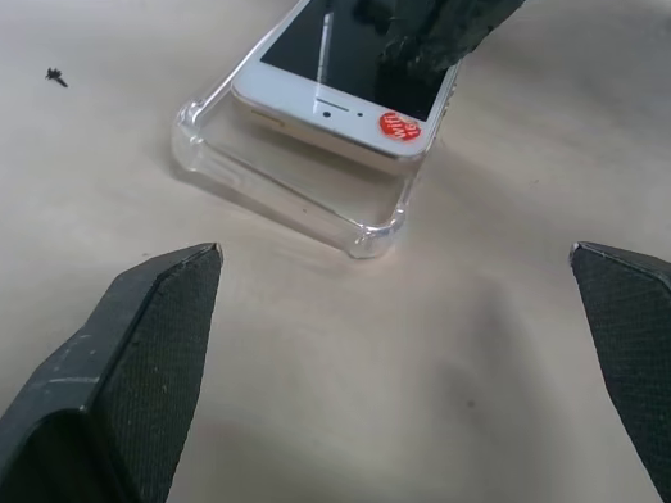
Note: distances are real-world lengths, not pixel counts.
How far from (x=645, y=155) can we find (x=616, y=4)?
11.2 cm

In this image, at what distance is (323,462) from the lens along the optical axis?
9.4 centimetres

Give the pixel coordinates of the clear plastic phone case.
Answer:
(286, 182)

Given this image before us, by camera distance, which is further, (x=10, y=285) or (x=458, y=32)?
(x=458, y=32)

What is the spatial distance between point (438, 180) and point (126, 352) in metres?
0.102

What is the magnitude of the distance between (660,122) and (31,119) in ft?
0.667

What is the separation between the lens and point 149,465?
0.223ft

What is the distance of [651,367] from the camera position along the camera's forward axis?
0.240 ft

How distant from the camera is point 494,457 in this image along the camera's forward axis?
0.098 meters

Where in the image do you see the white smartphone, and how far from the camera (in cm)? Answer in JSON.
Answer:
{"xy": [350, 67], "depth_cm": 14.8}

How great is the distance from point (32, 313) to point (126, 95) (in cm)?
7.0

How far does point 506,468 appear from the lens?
0.097 metres

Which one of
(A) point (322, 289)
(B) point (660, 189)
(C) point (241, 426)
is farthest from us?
(B) point (660, 189)

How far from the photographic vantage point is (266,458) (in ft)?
0.302

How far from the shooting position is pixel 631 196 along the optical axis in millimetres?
151

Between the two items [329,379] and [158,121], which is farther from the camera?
[158,121]

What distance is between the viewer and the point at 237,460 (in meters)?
0.091

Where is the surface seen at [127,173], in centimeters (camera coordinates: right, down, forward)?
(-5.2, -2.0, 12.8)

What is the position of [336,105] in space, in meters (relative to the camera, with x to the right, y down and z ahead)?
(0.000, -0.040, 0.138)
